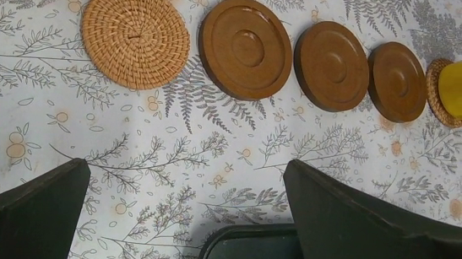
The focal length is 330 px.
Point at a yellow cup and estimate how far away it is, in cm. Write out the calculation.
Pixel: (449, 85)
Edge pixels: (450, 64), (450, 113)
Size in the image = 113 - 64 = 49 px
Physical size: about 7.0 cm
Depth = focal length * physical size / size in the image = 330 * 7.0 / 49 = 47.1 cm
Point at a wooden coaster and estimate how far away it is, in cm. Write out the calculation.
Pixel: (245, 45)
Edge pixels: (209, 13), (282, 86)
Size in the image = sqrt((282 - 209)^2 + (86 - 13)^2) = 103 px
Physical size: about 10.8 cm
Depth = focal length * physical size / size in the image = 330 * 10.8 / 103 = 34.6 cm
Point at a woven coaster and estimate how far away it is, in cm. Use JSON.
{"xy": [136, 37], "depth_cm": 29.4}
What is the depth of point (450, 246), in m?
0.056
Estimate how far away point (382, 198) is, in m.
0.405
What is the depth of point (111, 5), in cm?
28.8
